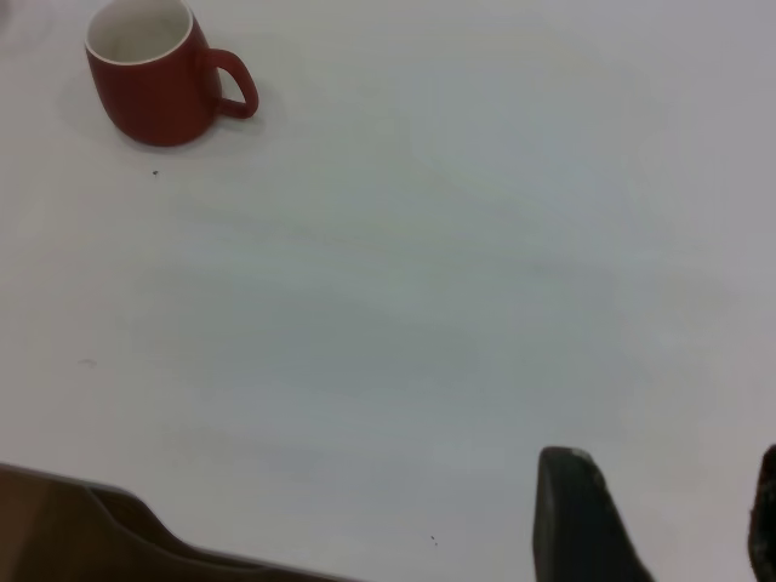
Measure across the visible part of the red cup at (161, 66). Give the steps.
Actual span ≈ 9.0 cm
Opposite edges: (98, 93), (209, 47)
Apparent span = sqrt((209 - 98)^2 + (93 - 47)^2) = 120 px
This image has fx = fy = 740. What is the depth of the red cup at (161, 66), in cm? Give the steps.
Distance from the camera = focal length * actual span / apparent span = 740 * 9.0 / 120 = 55.5 cm
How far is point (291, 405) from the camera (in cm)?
48.8
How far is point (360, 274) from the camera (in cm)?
53.5
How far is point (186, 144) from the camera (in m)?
0.60
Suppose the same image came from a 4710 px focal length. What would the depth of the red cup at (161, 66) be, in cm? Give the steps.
Distance from the camera = focal length * actual span / apparent span = 4710 * 9.0 / 120 = 353.2 cm
